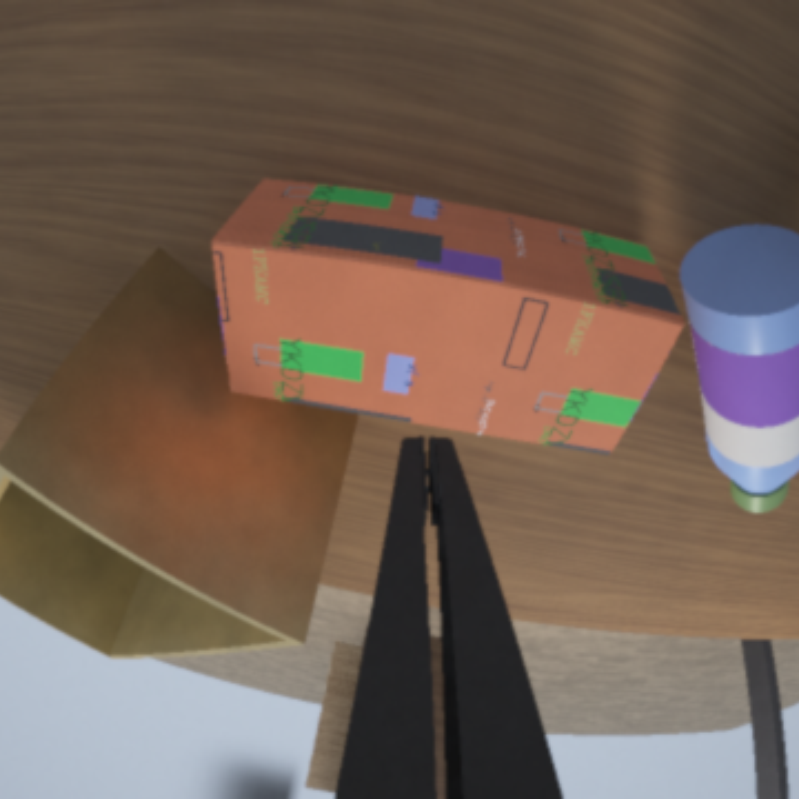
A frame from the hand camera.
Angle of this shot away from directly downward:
45°
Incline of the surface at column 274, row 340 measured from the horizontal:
0°
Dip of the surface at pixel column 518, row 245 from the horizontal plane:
90°
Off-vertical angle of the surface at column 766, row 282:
0°
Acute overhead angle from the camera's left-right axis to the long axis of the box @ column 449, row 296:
7°
